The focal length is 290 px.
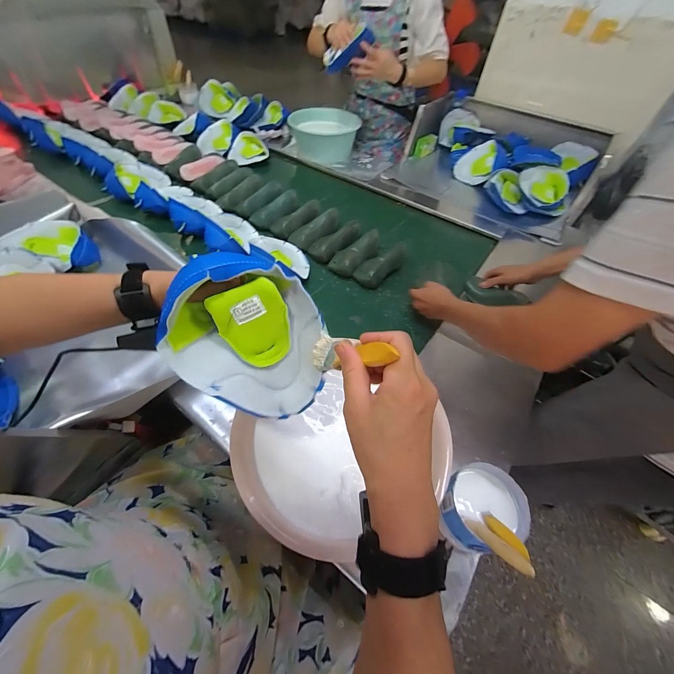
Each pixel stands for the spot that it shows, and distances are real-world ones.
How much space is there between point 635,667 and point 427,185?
175.9 centimetres

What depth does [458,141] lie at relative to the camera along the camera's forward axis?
129.2 cm

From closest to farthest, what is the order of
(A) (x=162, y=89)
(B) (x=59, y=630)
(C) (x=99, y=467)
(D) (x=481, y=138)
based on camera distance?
(B) (x=59, y=630)
(C) (x=99, y=467)
(D) (x=481, y=138)
(A) (x=162, y=89)

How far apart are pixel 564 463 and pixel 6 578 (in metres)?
0.759

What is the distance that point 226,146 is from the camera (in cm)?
132.5

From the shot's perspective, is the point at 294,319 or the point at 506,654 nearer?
the point at 294,319

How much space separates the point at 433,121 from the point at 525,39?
416mm

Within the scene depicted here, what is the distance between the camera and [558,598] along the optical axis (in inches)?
38.03

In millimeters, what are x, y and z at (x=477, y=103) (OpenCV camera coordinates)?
(651, -1086, 1346)

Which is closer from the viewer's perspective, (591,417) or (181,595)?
(181,595)

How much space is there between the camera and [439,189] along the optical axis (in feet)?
3.830

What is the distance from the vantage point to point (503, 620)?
94.9 cm

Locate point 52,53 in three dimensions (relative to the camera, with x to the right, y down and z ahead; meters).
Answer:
(-1.318, -1.311, 1.340)

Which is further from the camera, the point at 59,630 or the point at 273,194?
the point at 273,194

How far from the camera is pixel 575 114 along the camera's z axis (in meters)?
1.214

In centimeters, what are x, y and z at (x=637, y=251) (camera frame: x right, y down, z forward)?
(28.4, -8.1, 27.4)

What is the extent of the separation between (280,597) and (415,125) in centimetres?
159.9

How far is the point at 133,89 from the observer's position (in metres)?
1.545

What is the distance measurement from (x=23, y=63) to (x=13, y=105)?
216 mm

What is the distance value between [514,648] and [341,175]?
5.810 feet

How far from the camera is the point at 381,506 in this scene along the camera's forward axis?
0.655ft

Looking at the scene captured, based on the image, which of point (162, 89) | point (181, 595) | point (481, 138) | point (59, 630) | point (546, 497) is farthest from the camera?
point (162, 89)

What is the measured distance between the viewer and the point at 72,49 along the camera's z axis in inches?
54.27
